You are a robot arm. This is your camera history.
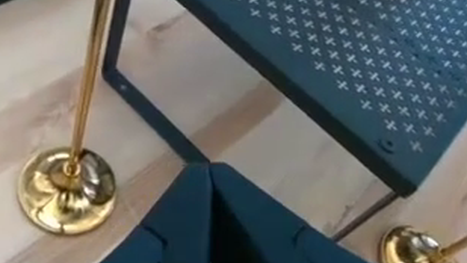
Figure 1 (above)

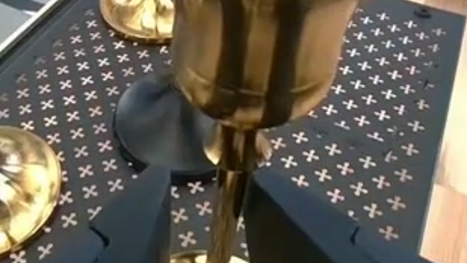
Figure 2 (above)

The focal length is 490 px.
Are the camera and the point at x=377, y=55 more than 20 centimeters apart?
Yes.

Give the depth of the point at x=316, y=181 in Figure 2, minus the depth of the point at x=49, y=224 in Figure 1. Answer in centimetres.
-7.2 centimeters.

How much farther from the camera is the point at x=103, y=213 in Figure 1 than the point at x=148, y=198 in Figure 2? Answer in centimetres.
25.3 centimeters.

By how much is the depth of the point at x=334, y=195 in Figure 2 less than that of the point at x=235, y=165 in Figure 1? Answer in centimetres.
16.5 centimeters.

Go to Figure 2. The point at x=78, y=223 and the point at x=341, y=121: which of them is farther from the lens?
The point at x=341, y=121.

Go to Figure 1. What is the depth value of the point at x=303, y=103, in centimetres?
27.8 centimeters.

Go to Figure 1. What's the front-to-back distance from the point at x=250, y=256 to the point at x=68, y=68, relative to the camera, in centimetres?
33.3 centimeters.

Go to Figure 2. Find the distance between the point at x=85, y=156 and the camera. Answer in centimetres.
23.8 centimeters.

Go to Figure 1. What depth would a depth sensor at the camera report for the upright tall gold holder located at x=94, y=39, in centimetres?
22.7 centimeters.

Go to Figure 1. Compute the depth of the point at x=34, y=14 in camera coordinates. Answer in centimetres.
42.5 centimeters.

